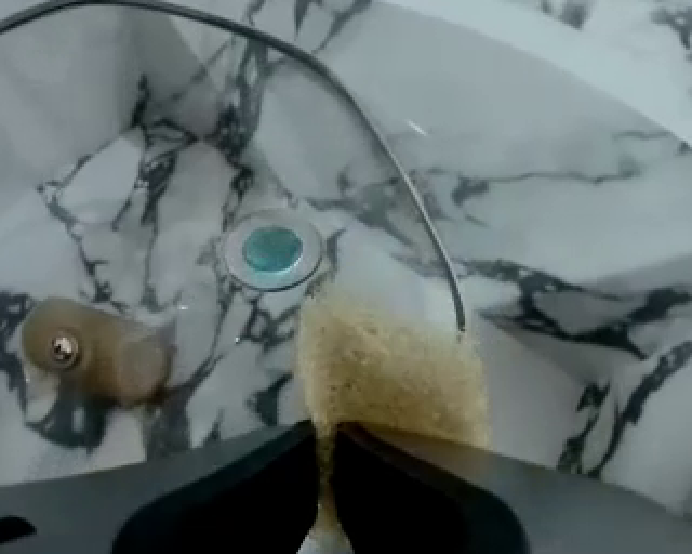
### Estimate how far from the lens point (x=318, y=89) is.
About 14.0 centimetres.

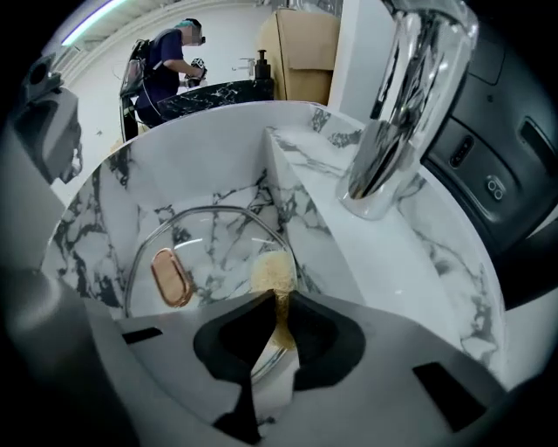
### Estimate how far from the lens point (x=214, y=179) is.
About 25.7 centimetres.

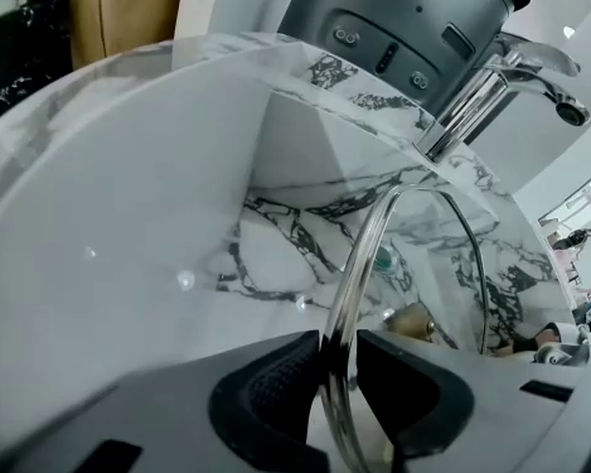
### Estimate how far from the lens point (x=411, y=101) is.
About 18.4 centimetres.

